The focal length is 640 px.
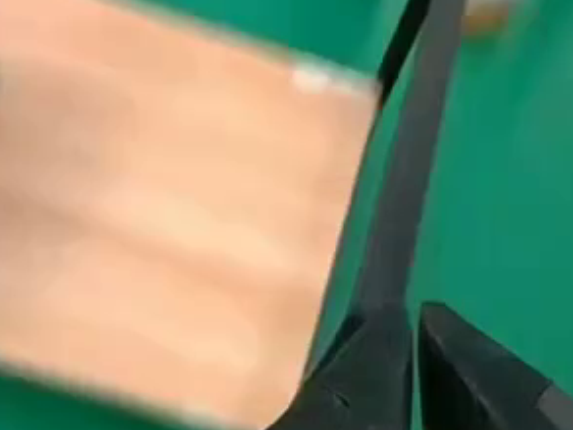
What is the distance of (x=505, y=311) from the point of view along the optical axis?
1.097ft

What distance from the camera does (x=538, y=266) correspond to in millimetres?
352

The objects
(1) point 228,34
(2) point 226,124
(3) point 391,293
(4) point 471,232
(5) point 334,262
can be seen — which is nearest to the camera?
(3) point 391,293

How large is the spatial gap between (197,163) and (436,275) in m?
0.14

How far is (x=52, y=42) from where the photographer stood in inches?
12.74

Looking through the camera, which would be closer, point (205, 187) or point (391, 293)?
point (391, 293)

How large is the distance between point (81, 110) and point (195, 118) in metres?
0.05

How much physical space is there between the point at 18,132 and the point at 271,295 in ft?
0.44

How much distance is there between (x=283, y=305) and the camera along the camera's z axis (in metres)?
0.27

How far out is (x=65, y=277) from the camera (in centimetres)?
26.2

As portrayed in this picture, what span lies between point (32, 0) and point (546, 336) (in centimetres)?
31.9

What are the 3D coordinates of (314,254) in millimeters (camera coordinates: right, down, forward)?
(14, 18, 286)

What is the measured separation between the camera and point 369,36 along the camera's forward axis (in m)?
0.43

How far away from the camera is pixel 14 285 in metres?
0.26

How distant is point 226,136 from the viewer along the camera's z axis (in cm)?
31.1

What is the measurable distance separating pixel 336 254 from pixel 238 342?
0.06 meters

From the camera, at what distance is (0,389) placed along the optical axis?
27.7cm

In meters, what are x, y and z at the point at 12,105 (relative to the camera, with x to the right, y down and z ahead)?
(-0.122, -0.049, 0.301)

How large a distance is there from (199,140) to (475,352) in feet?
0.79

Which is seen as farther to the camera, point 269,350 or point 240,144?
point 240,144

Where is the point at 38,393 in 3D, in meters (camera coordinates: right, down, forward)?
(-0.103, 0.075, 0.278)

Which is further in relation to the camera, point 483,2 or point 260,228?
point 483,2

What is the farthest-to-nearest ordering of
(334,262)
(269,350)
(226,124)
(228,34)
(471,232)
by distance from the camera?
(228,34)
(471,232)
(226,124)
(334,262)
(269,350)
